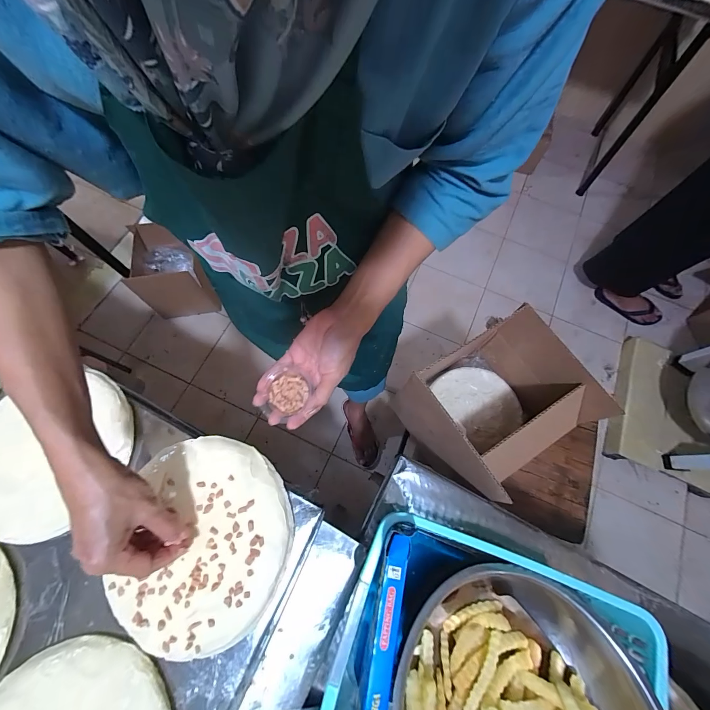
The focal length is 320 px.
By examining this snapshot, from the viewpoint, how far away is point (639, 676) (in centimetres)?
30.7

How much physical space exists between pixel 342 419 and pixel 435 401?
28.65 inches

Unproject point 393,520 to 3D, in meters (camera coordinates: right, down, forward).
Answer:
(0.042, 0.183, 0.349)

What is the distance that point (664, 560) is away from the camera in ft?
3.336

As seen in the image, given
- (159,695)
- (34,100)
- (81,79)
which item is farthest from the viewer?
(159,695)

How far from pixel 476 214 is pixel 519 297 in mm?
1122

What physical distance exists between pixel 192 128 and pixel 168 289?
1.191 metres

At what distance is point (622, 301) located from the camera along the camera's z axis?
1319 millimetres

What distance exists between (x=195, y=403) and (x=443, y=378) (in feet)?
3.007

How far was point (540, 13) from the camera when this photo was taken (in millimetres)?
181

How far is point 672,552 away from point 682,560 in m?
0.045

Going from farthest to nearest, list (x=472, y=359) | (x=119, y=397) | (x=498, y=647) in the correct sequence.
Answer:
(x=472, y=359) → (x=119, y=397) → (x=498, y=647)

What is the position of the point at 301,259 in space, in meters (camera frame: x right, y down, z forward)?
(-0.056, -0.100, 0.331)

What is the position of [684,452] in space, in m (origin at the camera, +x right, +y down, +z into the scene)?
(1.045, 0.309, 1.001)

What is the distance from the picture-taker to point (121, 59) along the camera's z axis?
14.2 centimetres

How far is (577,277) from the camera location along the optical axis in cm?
138.4

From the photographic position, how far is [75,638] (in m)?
0.326

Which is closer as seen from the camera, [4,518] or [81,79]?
[81,79]

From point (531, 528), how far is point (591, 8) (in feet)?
1.712

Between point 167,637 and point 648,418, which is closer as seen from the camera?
point 167,637

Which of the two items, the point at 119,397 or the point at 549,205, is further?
the point at 549,205

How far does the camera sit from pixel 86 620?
337 mm

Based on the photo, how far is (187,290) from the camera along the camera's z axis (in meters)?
1.216
